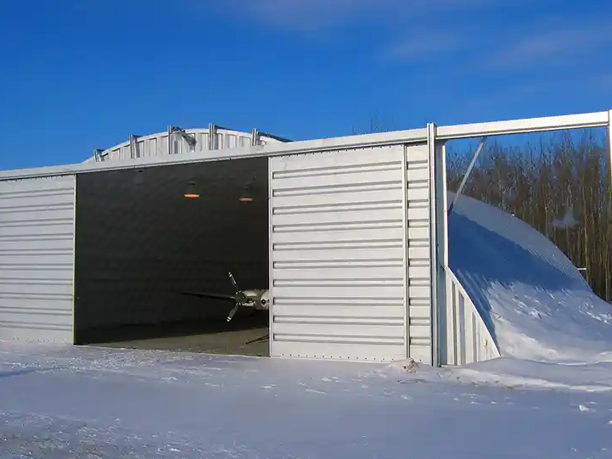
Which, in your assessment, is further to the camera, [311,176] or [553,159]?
[553,159]

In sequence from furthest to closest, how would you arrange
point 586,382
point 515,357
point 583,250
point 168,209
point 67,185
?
point 583,250 > point 168,209 > point 67,185 > point 515,357 > point 586,382

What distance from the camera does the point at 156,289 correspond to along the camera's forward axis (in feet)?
74.9

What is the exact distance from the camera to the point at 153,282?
22.6 meters

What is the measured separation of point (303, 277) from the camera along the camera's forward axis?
12.6 metres

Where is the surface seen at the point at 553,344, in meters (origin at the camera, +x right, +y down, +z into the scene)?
(4.43, 2.05, 12.08)

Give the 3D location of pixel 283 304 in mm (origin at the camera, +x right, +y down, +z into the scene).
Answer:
(-414, 1401, 12655)

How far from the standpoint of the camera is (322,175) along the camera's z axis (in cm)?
1253

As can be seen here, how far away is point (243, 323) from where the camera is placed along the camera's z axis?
23196 millimetres

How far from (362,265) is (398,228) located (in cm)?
95

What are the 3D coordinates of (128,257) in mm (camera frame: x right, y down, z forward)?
(-5484, 866, 20842)

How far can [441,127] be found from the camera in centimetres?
1128

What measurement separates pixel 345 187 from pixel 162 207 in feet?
28.7

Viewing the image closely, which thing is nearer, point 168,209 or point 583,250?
point 168,209

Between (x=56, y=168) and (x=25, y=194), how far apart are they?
132cm

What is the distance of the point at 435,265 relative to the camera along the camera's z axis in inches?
441

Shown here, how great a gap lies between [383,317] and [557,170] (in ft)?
113

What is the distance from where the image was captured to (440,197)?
1144 centimetres

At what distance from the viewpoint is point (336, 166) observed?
12400 mm

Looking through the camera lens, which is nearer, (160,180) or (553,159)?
(160,180)

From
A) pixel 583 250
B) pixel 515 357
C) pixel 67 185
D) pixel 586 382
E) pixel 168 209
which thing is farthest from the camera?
pixel 583 250

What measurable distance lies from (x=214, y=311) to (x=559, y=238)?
2218cm

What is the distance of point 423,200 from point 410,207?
0.25 meters
